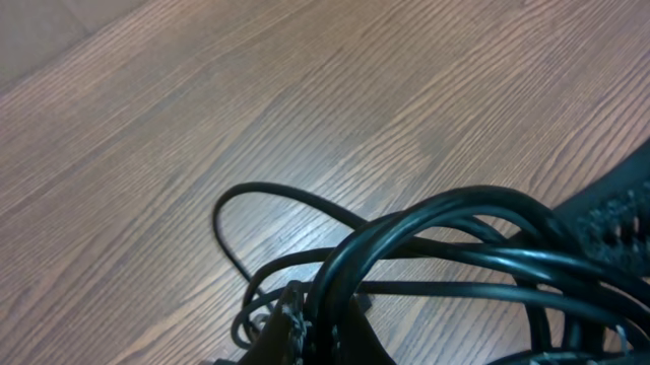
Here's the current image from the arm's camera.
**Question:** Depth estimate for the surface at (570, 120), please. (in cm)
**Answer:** 40.0cm.

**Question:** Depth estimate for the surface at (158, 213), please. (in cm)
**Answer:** 36.2cm.

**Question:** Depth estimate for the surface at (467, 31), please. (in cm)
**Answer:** 45.0cm.

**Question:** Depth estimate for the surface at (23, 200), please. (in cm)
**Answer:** 36.8cm.

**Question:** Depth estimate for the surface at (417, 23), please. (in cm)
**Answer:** 45.6cm.

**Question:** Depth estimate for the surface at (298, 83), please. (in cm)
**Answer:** 42.1cm.

